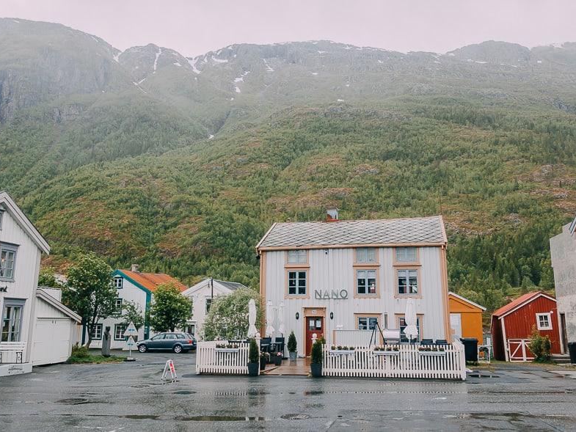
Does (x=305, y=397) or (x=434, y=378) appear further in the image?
(x=434, y=378)

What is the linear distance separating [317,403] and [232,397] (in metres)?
2.44

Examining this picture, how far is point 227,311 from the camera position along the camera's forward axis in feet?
83.3

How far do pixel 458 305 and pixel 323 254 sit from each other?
46.8 ft

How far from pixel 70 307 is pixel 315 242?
57.0 ft

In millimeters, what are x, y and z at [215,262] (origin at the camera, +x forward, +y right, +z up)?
(74029, -11167, -7275)

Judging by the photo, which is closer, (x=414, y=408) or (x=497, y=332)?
(x=414, y=408)

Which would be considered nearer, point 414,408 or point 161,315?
point 414,408

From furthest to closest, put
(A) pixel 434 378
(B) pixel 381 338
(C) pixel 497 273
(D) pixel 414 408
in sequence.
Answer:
(C) pixel 497 273 → (B) pixel 381 338 → (A) pixel 434 378 → (D) pixel 414 408

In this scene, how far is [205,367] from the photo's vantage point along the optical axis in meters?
18.6

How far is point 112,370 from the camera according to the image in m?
21.7

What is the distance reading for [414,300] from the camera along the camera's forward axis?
2496 centimetres

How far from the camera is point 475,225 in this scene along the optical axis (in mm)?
75002

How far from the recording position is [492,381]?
15429 millimetres

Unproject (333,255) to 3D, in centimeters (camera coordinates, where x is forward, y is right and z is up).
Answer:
(2669, 258, -224)

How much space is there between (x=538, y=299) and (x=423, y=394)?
2266cm

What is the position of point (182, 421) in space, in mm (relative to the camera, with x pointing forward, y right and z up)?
(9369, -2052, -4007)

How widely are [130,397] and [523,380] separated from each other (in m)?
12.3

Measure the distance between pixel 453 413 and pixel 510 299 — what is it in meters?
43.1

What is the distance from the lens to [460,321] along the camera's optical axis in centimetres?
3417

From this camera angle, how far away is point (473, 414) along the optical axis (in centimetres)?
950

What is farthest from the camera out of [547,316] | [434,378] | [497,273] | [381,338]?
[497,273]

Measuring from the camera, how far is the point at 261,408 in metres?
10.7
